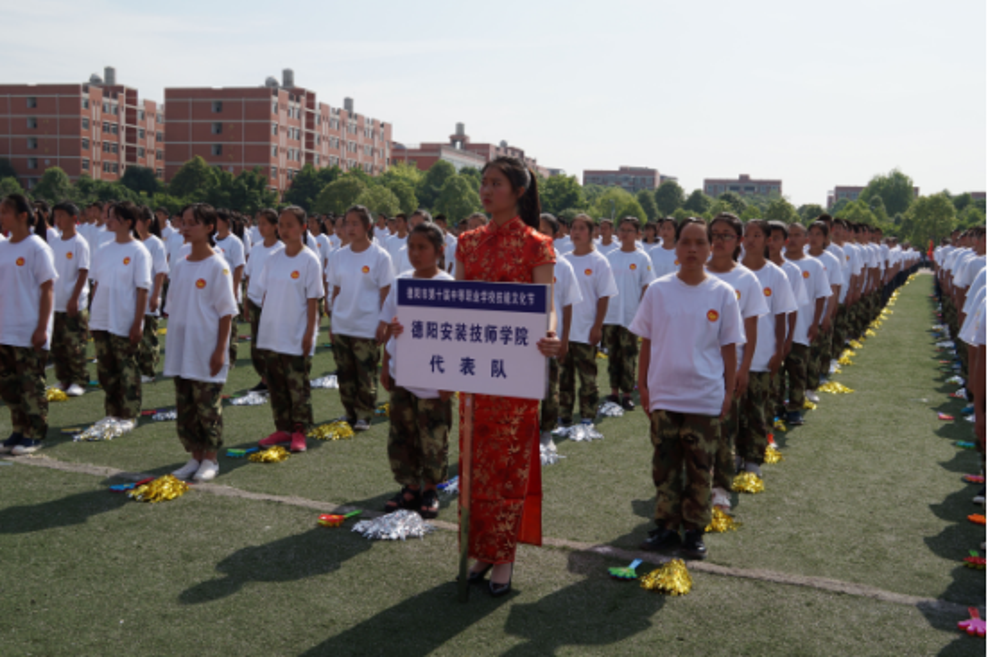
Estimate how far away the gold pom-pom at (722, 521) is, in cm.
528.5
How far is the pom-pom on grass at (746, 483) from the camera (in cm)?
617.0
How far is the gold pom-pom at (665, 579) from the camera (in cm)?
430.5
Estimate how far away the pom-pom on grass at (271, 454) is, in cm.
658.4
